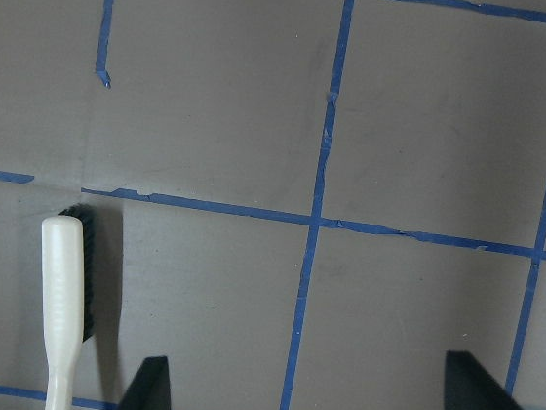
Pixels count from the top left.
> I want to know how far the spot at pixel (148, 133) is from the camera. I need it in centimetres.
47.5
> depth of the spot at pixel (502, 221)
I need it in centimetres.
48.2
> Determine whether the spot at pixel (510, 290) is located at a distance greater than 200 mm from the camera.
Yes
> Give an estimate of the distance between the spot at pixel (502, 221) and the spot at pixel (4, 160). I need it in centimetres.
53.2
